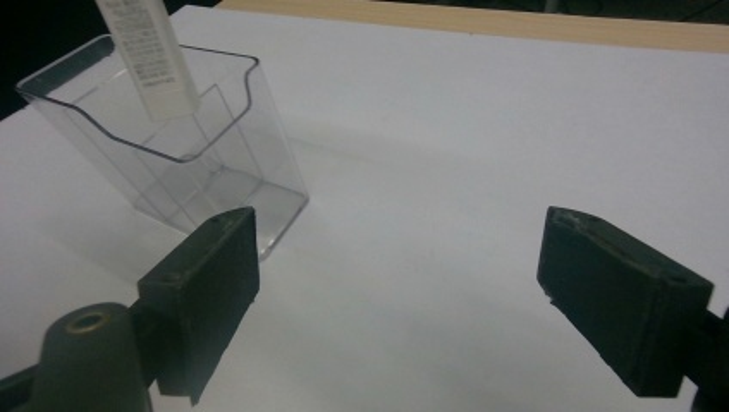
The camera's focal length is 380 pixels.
[INFO] point <618, 103> depth from viewpoint: 26.6 cm
[INFO] more distant of the holder seen at <193, 162> / the sheet seen at <465, 146>: The sheet
[INFO] point <679, 371> camera range: 5.5 cm
[INFO] Distance (the sheet seen at <465, 146>, the holder seen at <193, 162>): 17.7 cm
[INFO] point <483, 174> distance to camera: 24.3 cm
[INFO] depth of point <695, 306>: 5.4 cm
[INFO] point <434, 81> z distance from camera: 31.5 cm
[INFO] point <695, 306> / point <145, 318> distance: 8.7 cm
